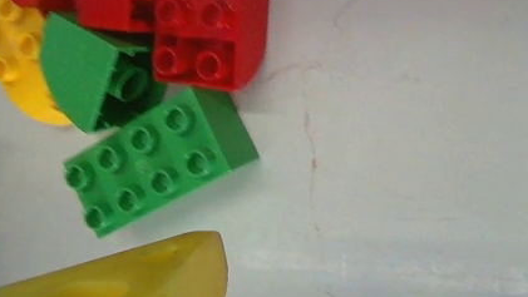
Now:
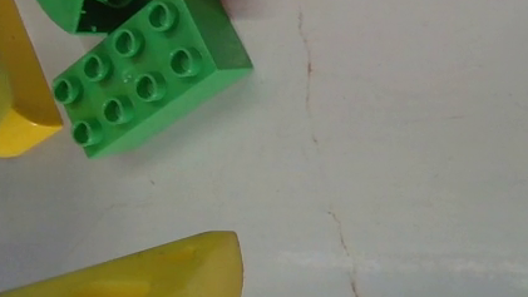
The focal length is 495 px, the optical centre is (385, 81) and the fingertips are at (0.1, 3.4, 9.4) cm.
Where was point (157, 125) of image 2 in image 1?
[165, 208]
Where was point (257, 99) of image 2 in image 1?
[263, 187]
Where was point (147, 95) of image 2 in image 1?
[162, 189]
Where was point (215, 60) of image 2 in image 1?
[227, 159]
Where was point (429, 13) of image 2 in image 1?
[426, 125]
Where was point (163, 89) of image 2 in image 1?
[177, 184]
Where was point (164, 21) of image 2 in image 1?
[181, 124]
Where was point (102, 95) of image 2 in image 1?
[114, 184]
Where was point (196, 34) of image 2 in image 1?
[210, 136]
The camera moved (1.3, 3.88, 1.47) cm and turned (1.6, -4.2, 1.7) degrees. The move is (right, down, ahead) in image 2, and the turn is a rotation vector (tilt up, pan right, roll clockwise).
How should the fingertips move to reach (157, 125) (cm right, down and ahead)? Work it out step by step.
Match in image 1: (165, 208)
Lens distortion: small
With the camera's turn undone = (165, 208) rotated by (-1.6, 4.2, -1.7) degrees = (210, 225)
Disparity in y = 225 - 125 = 100 px
Pixels from centre = 225 - 81 = 144 px
Depth = (focal length * move down - pixels from centre * move ahead) / disparity = (495 * 3.88 - 144 * 1.47) / 100 = (1920.6 - 211.68) / 100 = 1708.92 / 100 = 17.1 cm
Right of the camera = (x - centre x) * depth / focal length = (157 - 385) * 17.1 / 495 = -7.9 cm
Down from the camera = (y - centre y) * depth / focal length = (125 - 81) * 17.1 / 495 = 1.5 cm
From the fingertips = (right, down, depth) - fingertips = (-7.9, 1.5, 17.1) - (0.1, 3.4, 9.4) = (-8.0, -1.9, 7.7) cm
Between the fingers? no
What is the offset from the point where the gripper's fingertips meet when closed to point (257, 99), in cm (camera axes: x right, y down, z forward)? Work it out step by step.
Match in image 1: (263, 187)
Lens distortion: small
With the camera's turn undone = (263, 187) rotated by (-1.6, 4.2, -1.7) degrees = (304, 203)
Disparity in y = 203 - 99 = 104 px
Pixels from centre = 203 - 81 = 122 px
Depth = (focal length * move down - pixels from centre * move ahead) / disparity = (495 * 3.88 - 122 * 1.47) / 104 = (1920.6 - 179.34) / 104 = 1741.26 / 104 = 16.7 cm
Right of the camera = (x - centre x) * depth / focal length = (257 - 385) * 16.7 / 495 = -4.3 cm
Down from the camera = (y - centre y) * depth / focal length = (99 - 81) * 16.7 / 495 = 0.6 cm
From the fingertips = (right, down, depth) - fingertips = (-4.3, 0.6, 16.7) - (0.1, 3.4, 9.4) = (-4.4, -2.8, 7.3) cm
Between the fingers? no
